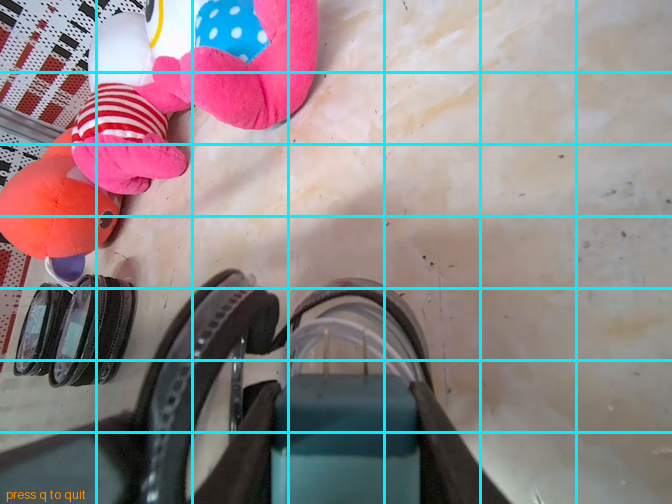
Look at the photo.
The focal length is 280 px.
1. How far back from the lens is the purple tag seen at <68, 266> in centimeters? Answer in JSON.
{"estimate_cm": 32.2}
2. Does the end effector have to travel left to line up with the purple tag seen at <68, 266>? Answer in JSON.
{"estimate": true}
